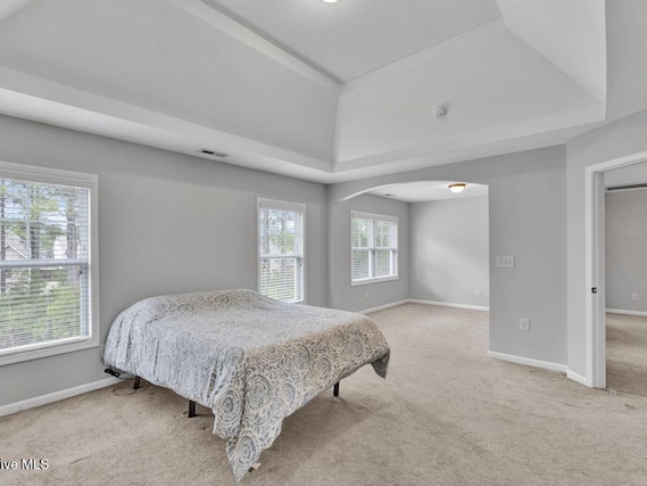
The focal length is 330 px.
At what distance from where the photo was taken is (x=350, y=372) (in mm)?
2600

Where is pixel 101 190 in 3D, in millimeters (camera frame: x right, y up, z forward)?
(-2094, 493, 3026)

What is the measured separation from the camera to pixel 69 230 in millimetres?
2849

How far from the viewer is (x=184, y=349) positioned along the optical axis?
232 cm

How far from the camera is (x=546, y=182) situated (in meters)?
3.68

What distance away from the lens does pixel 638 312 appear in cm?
631

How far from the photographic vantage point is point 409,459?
208 centimetres

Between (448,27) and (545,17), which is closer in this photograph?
(545,17)

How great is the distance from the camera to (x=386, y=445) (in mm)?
2219

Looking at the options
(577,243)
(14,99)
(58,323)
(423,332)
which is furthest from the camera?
(423,332)

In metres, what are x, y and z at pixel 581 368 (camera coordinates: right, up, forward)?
(2.47, -1.20, 3.32)

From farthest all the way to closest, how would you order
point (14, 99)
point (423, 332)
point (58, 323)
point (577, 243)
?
point (423, 332) → point (577, 243) → point (58, 323) → point (14, 99)

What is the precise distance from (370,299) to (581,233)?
12.6ft

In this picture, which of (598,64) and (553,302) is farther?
(553,302)

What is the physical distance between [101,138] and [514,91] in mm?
3835

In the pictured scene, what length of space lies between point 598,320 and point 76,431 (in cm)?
443

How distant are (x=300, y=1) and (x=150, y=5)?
1.06 metres

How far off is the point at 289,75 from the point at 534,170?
2816mm

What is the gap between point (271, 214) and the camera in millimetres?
4705

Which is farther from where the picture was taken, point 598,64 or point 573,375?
point 573,375

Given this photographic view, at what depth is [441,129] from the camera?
11.9 feet

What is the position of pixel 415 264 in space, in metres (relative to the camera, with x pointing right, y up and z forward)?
(2.14, -0.51, 7.92)

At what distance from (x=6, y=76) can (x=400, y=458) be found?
3564 millimetres
